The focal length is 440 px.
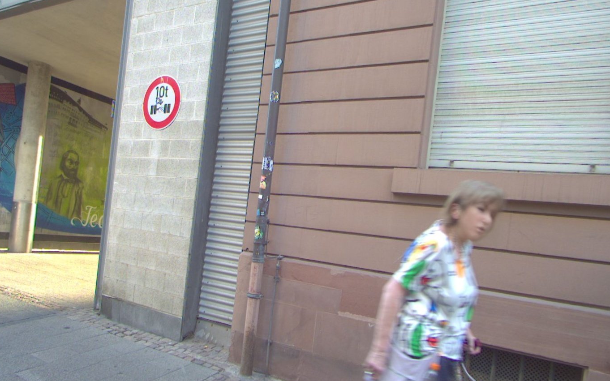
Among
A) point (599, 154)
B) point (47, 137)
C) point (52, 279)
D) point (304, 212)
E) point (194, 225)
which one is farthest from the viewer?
point (47, 137)

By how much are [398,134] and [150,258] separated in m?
2.87

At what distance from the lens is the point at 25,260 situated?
8529mm

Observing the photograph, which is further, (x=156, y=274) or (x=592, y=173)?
(x=156, y=274)

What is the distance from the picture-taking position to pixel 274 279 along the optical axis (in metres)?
3.92

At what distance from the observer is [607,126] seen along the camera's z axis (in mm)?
3275

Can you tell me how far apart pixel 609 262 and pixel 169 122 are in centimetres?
400

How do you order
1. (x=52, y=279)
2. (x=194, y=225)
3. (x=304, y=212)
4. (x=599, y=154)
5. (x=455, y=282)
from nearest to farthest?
(x=455, y=282)
(x=599, y=154)
(x=304, y=212)
(x=194, y=225)
(x=52, y=279)

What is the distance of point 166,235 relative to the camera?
4647 millimetres

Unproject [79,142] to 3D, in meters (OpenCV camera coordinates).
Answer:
(-6.06, -1.25, 11.51)

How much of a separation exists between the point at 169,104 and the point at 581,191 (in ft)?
12.4

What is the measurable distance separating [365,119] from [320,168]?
0.53m

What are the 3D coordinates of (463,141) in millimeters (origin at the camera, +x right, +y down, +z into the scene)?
(1233, -365, 3663)

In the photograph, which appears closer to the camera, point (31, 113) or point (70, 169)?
point (31, 113)

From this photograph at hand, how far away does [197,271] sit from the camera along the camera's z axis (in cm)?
455

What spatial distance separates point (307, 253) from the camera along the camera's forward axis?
386 centimetres

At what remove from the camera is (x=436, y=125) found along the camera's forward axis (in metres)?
3.77

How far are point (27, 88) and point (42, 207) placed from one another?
2.80m

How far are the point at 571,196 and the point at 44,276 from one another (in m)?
7.68

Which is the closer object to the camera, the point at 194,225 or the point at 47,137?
the point at 194,225

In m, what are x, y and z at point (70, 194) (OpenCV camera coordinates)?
(-6.26, 0.09, 11.27)

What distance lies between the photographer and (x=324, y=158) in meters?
3.90

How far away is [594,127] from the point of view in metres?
3.30
